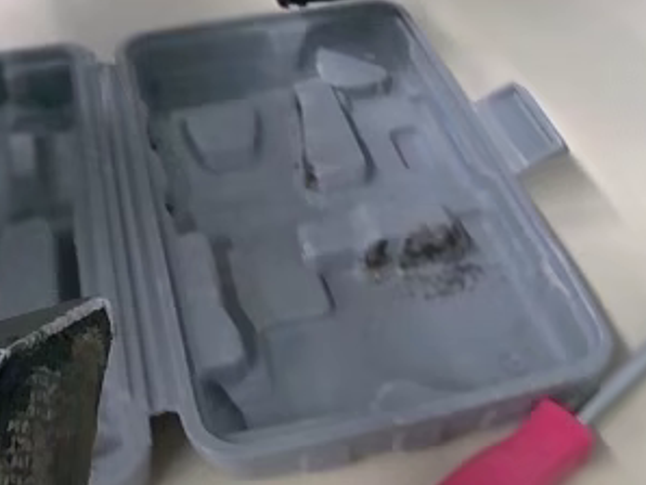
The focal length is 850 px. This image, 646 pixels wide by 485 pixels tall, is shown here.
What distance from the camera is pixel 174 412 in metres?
0.235

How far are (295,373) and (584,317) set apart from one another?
85 millimetres

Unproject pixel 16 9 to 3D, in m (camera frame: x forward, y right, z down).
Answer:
(0.396, -0.141, -0.107)

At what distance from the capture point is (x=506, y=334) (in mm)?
249

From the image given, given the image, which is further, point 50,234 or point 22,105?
point 22,105

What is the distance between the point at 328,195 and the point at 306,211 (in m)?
0.010

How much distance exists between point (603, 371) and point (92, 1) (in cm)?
28.9

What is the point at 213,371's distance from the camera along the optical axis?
0.755ft

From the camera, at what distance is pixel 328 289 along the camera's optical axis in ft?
0.853

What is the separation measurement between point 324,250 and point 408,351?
0.043 meters

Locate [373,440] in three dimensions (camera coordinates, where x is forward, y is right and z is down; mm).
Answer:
(217, 13, 51)

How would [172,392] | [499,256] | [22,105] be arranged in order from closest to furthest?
[172,392] → [499,256] → [22,105]

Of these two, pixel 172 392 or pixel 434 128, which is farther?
pixel 434 128

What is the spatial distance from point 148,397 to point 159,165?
9.3 cm

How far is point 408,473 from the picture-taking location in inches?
8.88

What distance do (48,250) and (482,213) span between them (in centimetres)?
13.8

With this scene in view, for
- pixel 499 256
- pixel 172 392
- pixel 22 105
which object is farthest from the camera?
pixel 22 105

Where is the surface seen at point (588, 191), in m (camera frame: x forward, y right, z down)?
(0.305, 0.095, -0.018)

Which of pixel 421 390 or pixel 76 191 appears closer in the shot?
pixel 421 390

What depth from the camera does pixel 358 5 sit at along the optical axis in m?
0.340

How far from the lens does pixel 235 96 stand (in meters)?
0.327

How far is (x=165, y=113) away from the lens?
0.318 meters

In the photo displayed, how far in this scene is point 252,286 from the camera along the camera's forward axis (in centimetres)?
26.0
